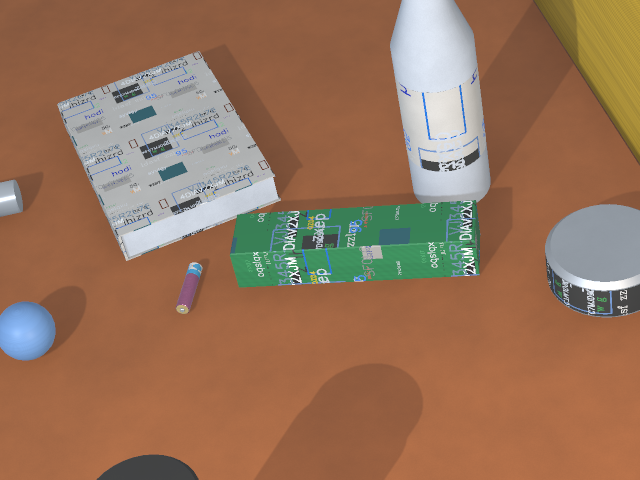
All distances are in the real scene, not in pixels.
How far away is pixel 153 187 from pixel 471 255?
10.45 inches

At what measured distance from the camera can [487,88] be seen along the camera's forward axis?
1257 millimetres

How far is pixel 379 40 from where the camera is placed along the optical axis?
1.33m

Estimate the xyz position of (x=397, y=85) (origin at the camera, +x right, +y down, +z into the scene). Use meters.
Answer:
(0.056, -0.112, 1.103)

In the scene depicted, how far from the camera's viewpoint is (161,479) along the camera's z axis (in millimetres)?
822

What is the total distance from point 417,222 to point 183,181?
0.662ft

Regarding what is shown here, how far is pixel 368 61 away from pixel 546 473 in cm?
46.6

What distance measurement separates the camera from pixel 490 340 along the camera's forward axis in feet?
3.47

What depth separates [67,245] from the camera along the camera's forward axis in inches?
47.32

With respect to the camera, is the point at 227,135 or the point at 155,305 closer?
the point at 155,305

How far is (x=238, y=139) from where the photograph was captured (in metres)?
1.22

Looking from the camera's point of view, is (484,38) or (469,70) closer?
(469,70)

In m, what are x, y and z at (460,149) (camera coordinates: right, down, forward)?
(0.103, -0.066, 1.119)

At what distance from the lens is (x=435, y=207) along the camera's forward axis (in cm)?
111.1

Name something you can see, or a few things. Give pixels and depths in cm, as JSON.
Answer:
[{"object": "box", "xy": [357, 244], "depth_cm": 109.7}, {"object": "battery", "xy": [189, 288], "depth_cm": 113.0}]

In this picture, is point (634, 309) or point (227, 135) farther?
point (227, 135)

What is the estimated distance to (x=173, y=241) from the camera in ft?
3.88

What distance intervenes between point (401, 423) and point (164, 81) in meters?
0.42
